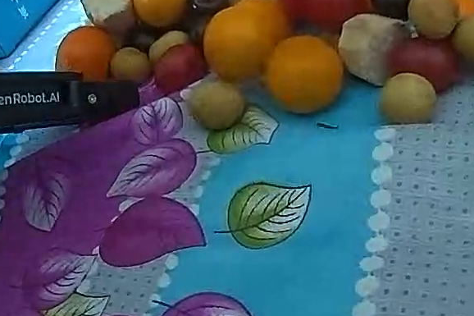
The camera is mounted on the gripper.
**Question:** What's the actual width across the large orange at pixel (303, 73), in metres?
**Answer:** 0.035 m

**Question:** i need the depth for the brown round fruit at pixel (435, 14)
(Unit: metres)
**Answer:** 0.193 m

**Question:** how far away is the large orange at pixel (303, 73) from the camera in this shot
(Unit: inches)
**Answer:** 8.4 in

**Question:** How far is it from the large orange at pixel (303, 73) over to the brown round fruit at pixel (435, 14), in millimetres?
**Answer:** 63 mm

